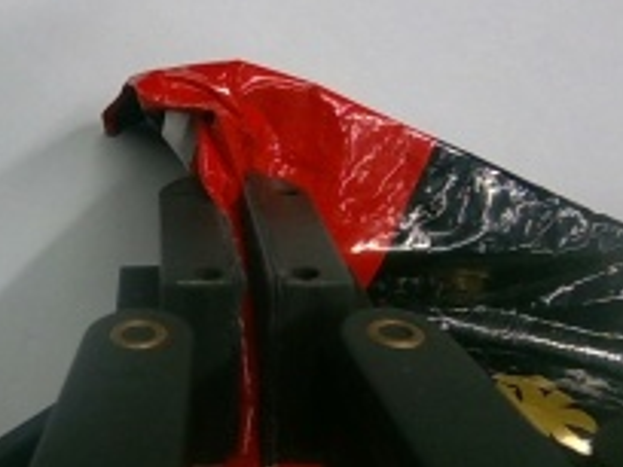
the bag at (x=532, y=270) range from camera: 5 inches.
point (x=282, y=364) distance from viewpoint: 3 inches.
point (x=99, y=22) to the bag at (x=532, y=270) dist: 4 inches.
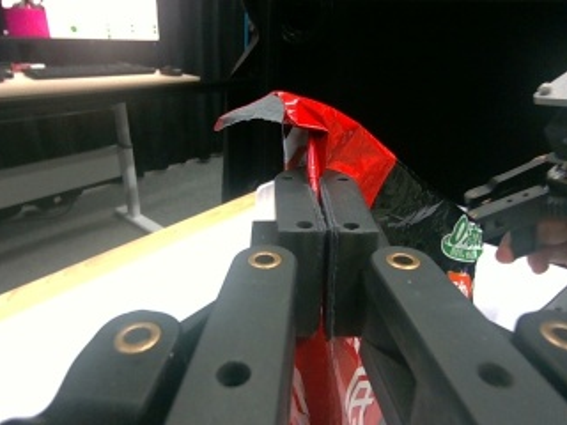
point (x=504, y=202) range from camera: 9 inches.
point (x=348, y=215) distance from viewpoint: 4 inches.
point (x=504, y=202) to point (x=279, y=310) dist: 9 inches.
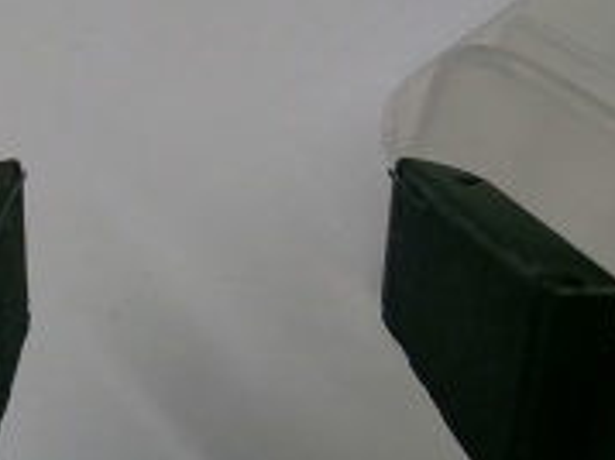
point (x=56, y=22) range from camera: 9 inches.
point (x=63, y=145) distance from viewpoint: 8 inches.
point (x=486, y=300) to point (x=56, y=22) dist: 8 inches.
